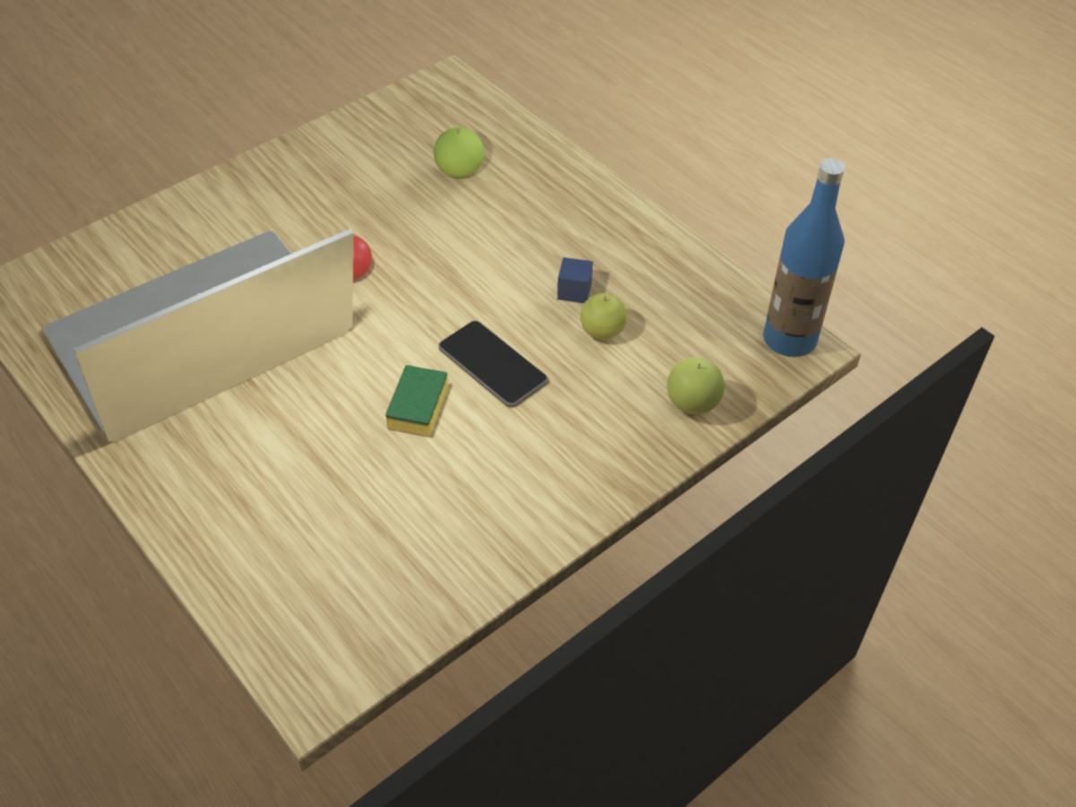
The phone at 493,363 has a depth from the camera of 1.64 m.
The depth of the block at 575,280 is 1.70 m.
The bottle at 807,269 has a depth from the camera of 1.54 m.
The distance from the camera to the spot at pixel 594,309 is 1.64 m.
